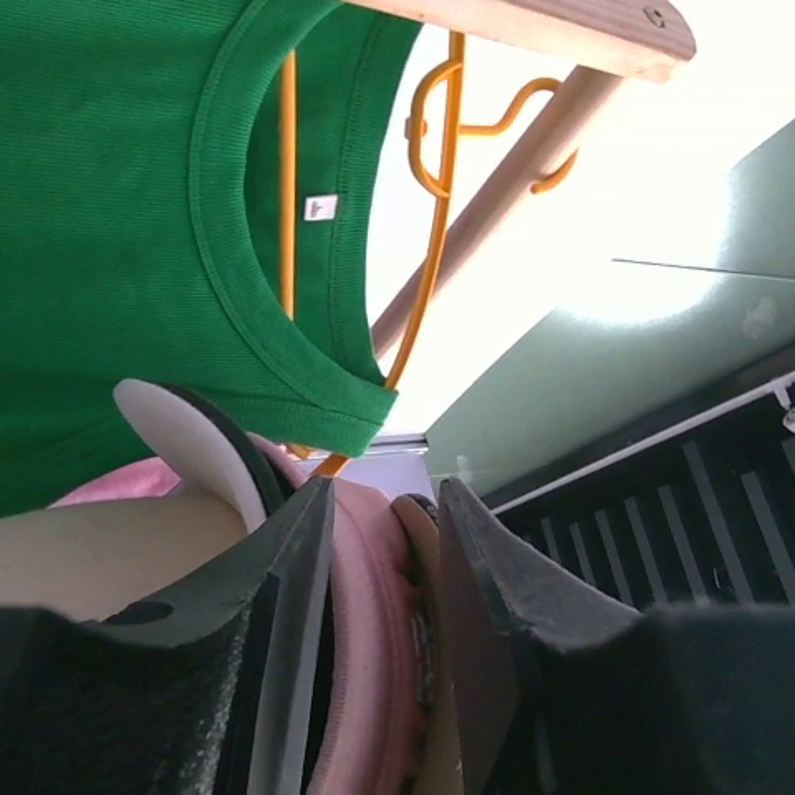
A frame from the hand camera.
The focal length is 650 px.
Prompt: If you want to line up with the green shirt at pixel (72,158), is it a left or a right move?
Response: Left.

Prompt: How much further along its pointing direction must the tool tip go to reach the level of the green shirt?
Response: Approximately 5.4 inches.

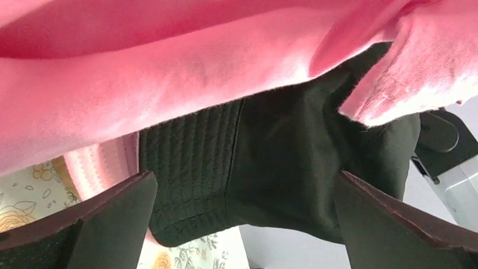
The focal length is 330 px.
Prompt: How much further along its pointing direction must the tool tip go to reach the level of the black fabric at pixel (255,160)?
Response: Approximately 1.5 inches.

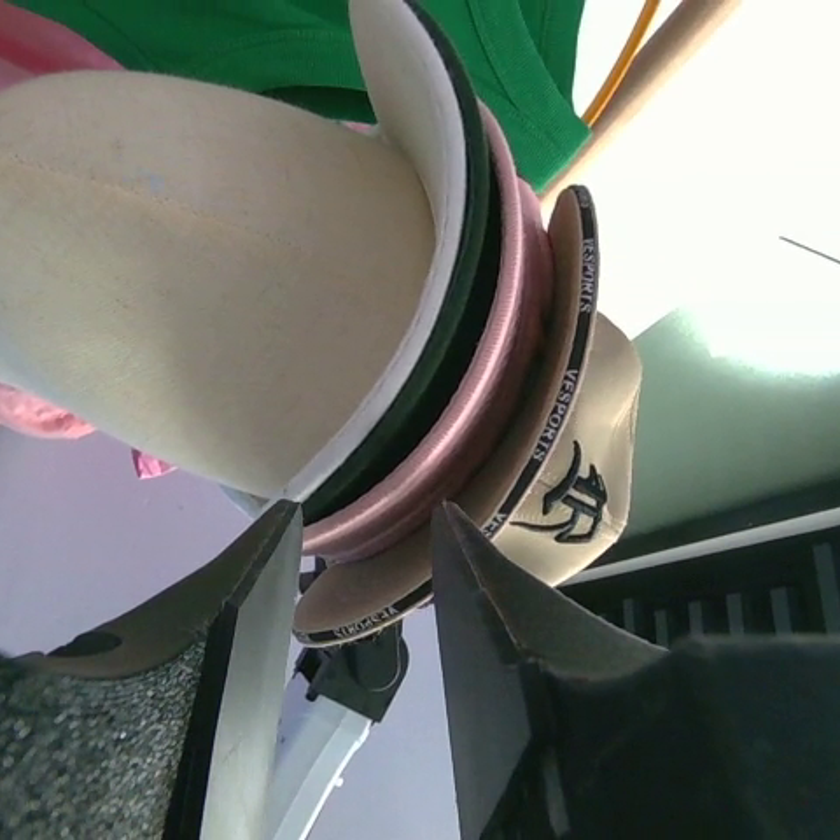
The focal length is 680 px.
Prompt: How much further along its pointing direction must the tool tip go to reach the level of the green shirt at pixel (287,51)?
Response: Approximately 9.9 inches.

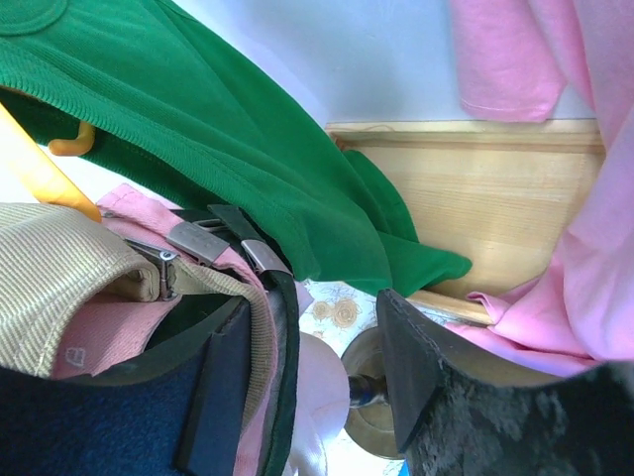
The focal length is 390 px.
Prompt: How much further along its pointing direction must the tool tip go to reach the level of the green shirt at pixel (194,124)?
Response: Approximately 4.3 inches.

